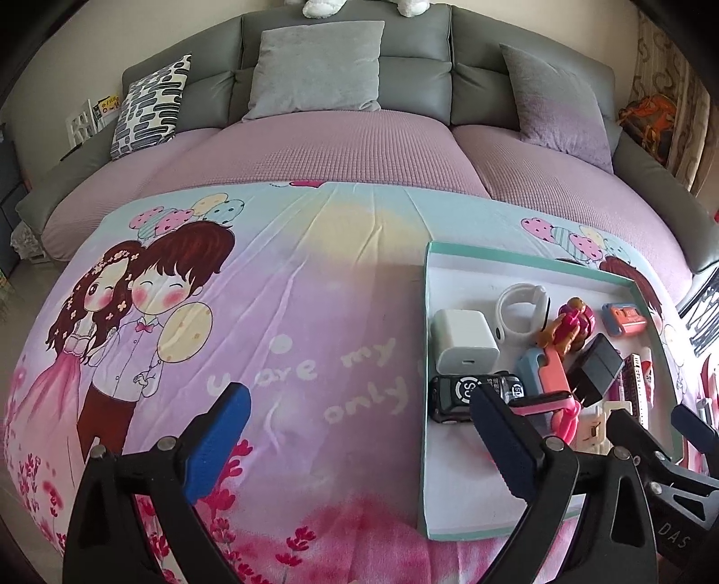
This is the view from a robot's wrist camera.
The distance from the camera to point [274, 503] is 142 millimetres.
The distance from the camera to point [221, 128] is 786 millimetres.
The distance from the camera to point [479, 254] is 237 millimetres.
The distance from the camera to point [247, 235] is 289 millimetres.
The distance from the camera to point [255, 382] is 194 millimetres.
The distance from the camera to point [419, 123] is 608 millimetres.
